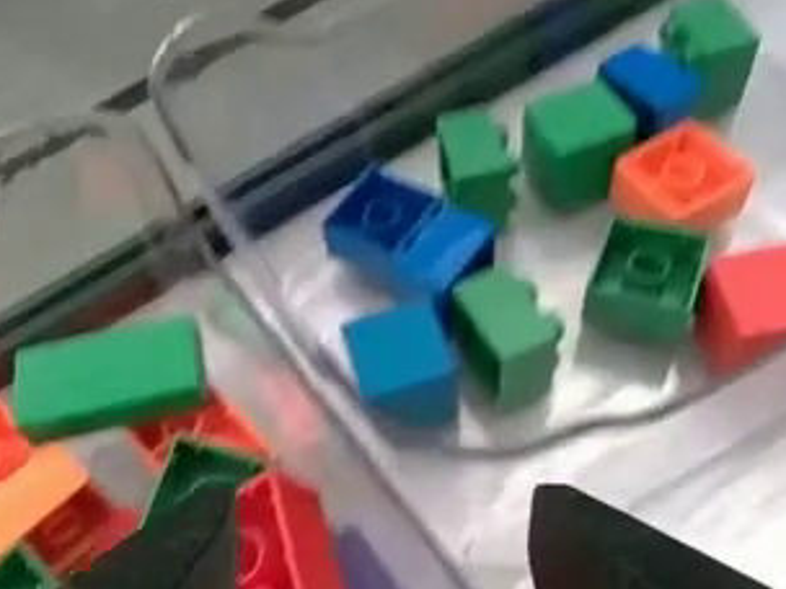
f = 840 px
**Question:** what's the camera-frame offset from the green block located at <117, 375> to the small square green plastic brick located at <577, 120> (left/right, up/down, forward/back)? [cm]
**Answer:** right by 15.6 cm; up by 9.1 cm; forward by 3.2 cm

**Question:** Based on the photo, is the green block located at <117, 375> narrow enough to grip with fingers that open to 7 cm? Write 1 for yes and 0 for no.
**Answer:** 1

